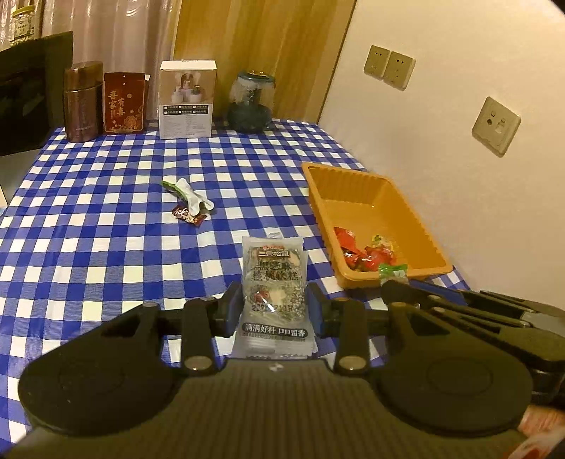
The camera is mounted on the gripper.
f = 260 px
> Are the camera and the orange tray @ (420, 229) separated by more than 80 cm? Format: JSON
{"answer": false}
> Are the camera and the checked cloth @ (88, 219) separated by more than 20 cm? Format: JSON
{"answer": true}
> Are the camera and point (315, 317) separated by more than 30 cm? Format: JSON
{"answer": false}
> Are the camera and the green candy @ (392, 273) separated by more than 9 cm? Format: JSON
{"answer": true}
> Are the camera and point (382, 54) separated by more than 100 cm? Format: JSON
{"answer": false}
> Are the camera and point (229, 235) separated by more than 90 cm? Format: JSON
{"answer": false}
